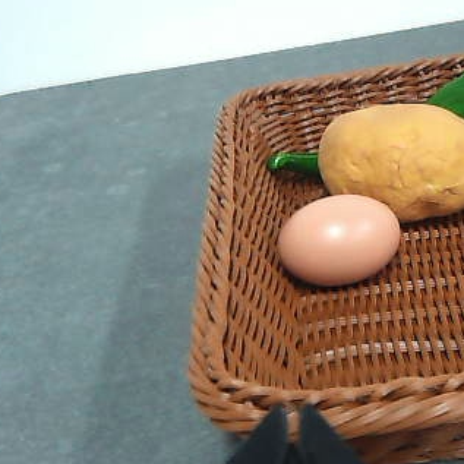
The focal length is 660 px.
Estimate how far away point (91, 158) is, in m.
0.533
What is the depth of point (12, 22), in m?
0.663
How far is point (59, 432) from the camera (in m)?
0.290
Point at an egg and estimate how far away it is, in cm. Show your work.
Position in the image: (338, 239)
Edges: (281, 259), (397, 220)
Size in the image = √((397 - 281)² + (259 - 220)²) = 122 px
True size ≈ 5.9 cm
Distance from the camera = focal length × true size / size in the image = 660 × 5.9 / 122 = 31.9 cm
